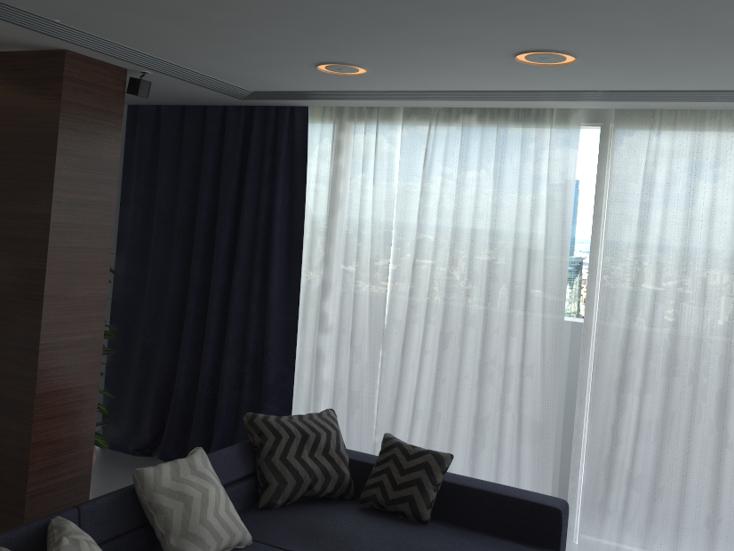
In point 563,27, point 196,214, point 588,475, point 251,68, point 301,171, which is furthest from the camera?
point 196,214

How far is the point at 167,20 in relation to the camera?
10.3 ft

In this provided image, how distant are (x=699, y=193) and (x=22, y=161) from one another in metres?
3.57

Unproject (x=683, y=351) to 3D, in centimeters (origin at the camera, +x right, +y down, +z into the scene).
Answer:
(168, 40, 426)

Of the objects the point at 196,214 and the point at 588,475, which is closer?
the point at 588,475

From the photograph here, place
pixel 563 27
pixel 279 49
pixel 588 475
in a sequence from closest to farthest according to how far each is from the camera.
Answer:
pixel 563 27, pixel 279 49, pixel 588 475

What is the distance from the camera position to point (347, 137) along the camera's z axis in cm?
515

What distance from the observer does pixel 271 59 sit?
3.73 meters

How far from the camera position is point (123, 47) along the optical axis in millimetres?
3703

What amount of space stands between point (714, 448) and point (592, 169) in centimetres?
163

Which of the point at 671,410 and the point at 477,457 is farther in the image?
the point at 477,457

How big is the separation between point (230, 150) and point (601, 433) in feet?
9.79

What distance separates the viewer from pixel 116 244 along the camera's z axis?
5.85 metres

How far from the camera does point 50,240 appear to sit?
3.94 metres

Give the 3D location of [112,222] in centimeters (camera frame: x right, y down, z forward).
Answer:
(-142, -30, 433)

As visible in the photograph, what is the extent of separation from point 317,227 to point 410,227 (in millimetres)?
661

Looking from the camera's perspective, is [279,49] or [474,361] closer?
[279,49]

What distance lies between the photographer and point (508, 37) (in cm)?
299

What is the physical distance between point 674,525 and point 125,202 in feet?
13.8

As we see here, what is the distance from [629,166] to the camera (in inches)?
171

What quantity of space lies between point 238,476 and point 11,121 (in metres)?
2.20

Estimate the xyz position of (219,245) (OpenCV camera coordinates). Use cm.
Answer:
(-103, -21, 540)

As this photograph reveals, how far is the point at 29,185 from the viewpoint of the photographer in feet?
13.1
